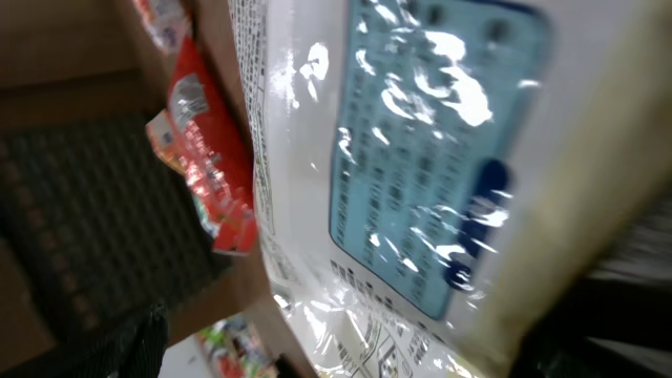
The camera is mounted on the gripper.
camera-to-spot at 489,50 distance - 6.7 centimeters.
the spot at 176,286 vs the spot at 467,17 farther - The spot at 176,286.
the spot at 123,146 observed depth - 55.4 centimeters.
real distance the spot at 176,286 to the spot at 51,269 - 17.8 centimeters.
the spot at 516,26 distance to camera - 6.3 centimeters.
